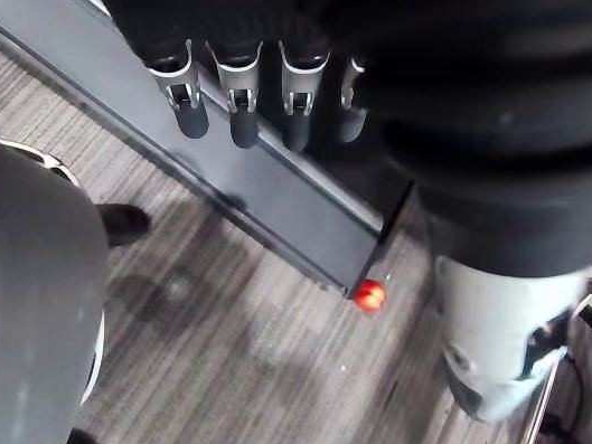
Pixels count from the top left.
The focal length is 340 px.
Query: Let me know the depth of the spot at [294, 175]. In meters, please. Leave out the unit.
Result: 0.516
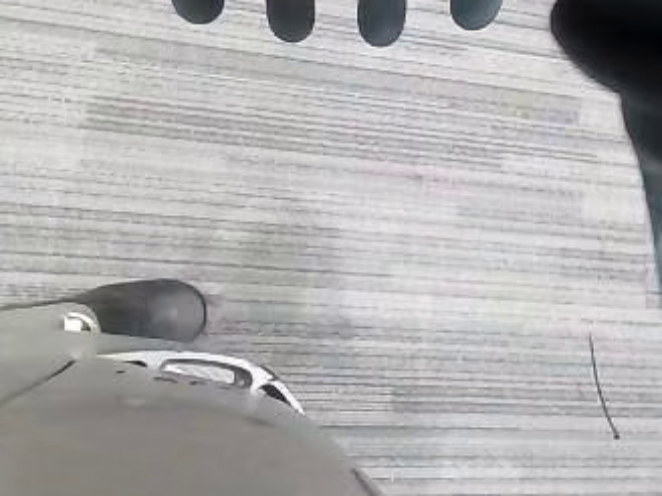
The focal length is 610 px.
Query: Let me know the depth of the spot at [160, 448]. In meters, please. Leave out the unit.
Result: 0.126
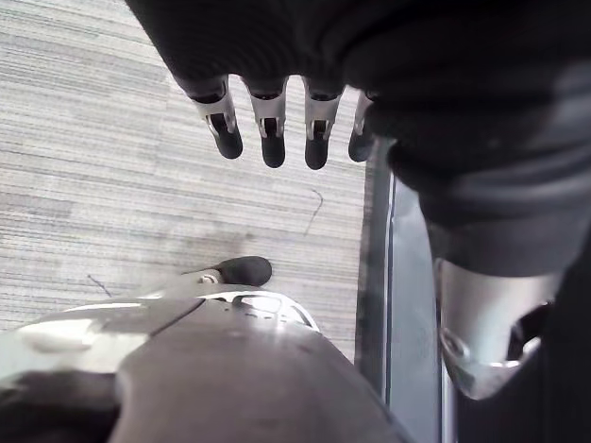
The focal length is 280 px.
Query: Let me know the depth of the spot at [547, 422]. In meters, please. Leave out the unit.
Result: 0.484
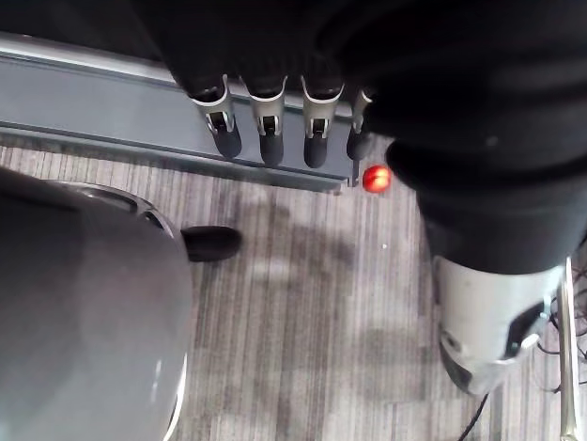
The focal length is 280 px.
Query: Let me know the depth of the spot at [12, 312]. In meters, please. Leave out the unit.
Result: 0.143
